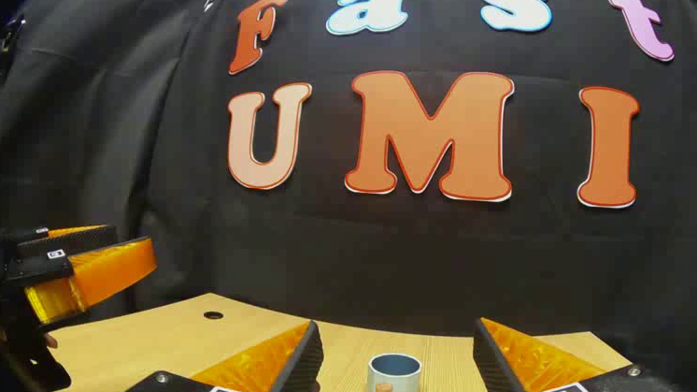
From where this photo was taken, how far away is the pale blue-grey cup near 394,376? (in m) around 0.324 metres
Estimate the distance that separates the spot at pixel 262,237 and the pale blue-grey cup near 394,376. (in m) around 0.548 metres
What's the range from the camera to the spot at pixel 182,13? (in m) around 0.740 metres
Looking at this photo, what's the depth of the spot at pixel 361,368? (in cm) around 48.6 centimetres
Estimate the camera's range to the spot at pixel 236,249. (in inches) around 31.5 inches
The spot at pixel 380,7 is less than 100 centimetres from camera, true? yes
